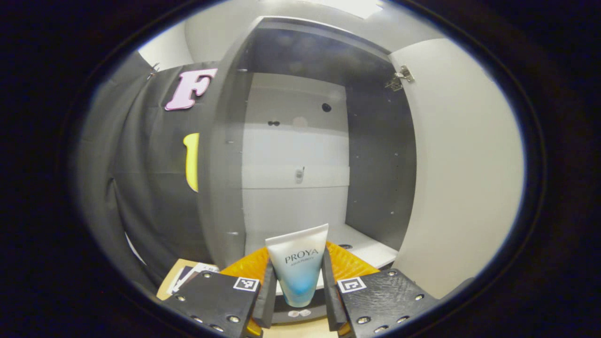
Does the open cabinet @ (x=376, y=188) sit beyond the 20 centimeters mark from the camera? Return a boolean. True
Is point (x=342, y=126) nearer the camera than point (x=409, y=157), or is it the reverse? Point (x=409, y=157).
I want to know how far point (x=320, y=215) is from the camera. About 57.4 centimeters.
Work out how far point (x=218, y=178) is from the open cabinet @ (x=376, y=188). About 46.3 centimeters.
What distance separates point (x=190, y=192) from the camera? About 64.0 centimeters.
